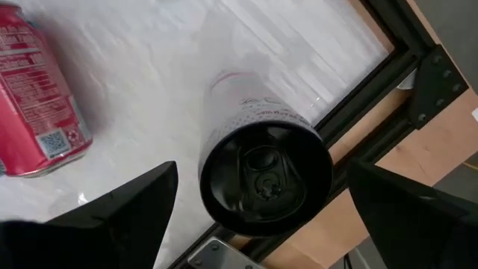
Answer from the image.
1. Relative to my fingertips, how far to the side is the red can at (33, 97)? (in mm) Digits only. Count right as positive.
-160
2. gap between jaw tips and the upright black-topped can at (266, 175)? (in mm) Digits only.
12
3. how far do I still have to push forward to be even with the red can at (33, 97)
(in mm) Digits only.
77
